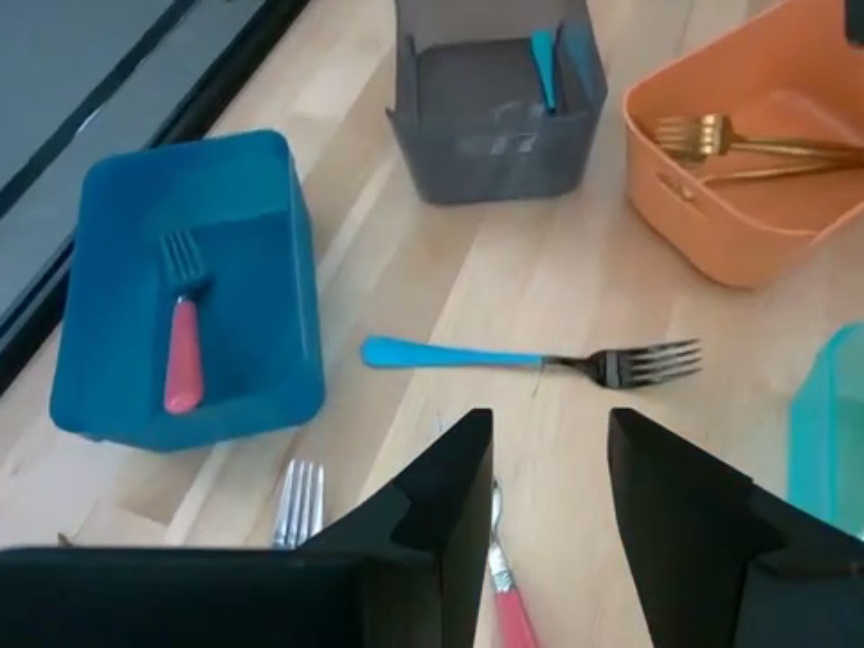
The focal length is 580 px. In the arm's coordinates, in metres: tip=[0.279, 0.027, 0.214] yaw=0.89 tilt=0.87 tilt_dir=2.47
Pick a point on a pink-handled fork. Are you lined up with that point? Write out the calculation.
Pink-handled fork: at (508, 591)
Going straight down, the gripper lands at: (522, 580)
Error right in the image ≈ -0.008 m
Error up in the image ≈ -0.006 m
Image right, in the arm's axes = (cos(yaw), sin(yaw)) = (cos(0.89), sin(0.89)) = (0.629, 0.777)
Image up, in the arm's axes = (-sin(yaw), cos(yaw)) = (-0.777, 0.629)
Move = error right · image right + error up · image up = -0.008 · (0.629, 0.777) + (-0.006) · (-0.777, 0.629) = (0.000, -0.010) m
New position = tip + move = (0.279, 0.027) + (0.000, -0.010) = (0.279, 0.017) m
Distance to move = √(0.000² + (-0.010)²) = 0.010 m
Lined up (within 0.02 m)? 0.010 < 0.02, so yes
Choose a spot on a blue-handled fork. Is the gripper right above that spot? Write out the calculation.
Blue-handled fork: at (643, 366)
Going straight down, the gripper lands at: (522, 580)
Error right in the image ≈ 0.076 m
Error up in the image ≈ 0.119 m
Image right, in the arm's axes = (cos(yaw), sin(yaw)) = (cos(0.89), sin(0.89)) = (0.629, 0.777)
Image up, in the arm's axes = (-sin(yaw), cos(yaw)) = (-0.777, 0.629)
Move = error right · image right + error up · image up = 0.076 · (0.629, 0.777) + 0.119 · (-0.777, 0.629) = (-0.045, 0.134) m
New position = tip + move = (0.279, 0.027) + (-0.045, 0.134) = (0.234, 0.161) m
Distance to move = √((-0.045)² + 0.134²) = 0.141 m
Lined up (within 0.02 m)? 0.141 ≥ 0.02, so no
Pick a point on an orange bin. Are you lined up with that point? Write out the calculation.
Orange bin: at (803, 87)
Going straight down, the gripper lands at: (522, 580)
Error right in the image ≈ 0.222 m
Error up in the image ≈ 0.342 m
Image right, in the arm's axes = (cos(yaw), sin(yaw)) = (cos(0.89), sin(0.89)) = (0.629, 0.777)
Image up, in the arm's axes = (-sin(yaw), cos(yaw)) = (-0.777, 0.629)
Move = error right · image right + error up · image up = 0.222 · (0.629, 0.777) + 0.342 · (-0.777, 0.629) = (-0.126, 0.388) m
New position = tip + move = (0.279, 0.027) + (-0.126, 0.388) = (0.153, 0.415) m
Distance to move = √((-0.126)² + 0.388²) = 0.408 m
Lined up (within 0.02 m)? 0.408 ≥ 0.02, so no
